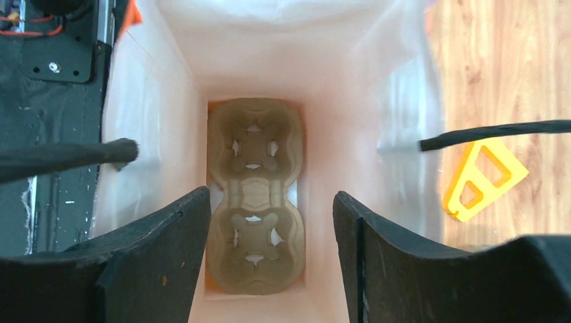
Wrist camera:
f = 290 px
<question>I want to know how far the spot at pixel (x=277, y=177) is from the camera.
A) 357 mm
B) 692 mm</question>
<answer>A</answer>
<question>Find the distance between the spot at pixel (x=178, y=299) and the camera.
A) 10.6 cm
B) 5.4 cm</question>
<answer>A</answer>
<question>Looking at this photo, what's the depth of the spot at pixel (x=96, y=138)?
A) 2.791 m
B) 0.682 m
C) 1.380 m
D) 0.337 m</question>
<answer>D</answer>
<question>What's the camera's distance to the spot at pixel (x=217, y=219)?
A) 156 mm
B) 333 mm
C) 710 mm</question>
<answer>B</answer>
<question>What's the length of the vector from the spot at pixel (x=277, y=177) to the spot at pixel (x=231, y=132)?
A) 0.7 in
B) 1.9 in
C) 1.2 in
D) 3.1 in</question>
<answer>D</answer>
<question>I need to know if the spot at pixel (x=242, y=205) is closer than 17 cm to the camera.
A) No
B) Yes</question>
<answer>A</answer>
